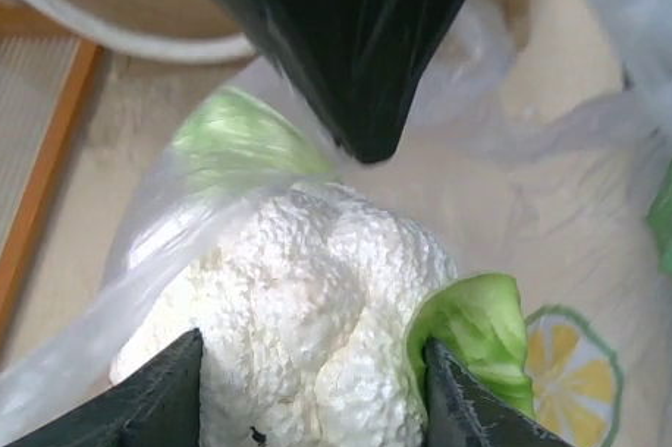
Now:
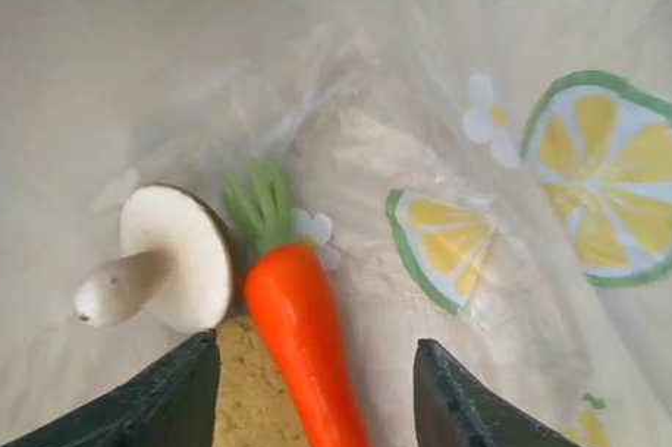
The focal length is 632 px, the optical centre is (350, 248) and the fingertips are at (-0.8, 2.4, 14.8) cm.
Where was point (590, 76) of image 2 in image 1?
[567, 313]
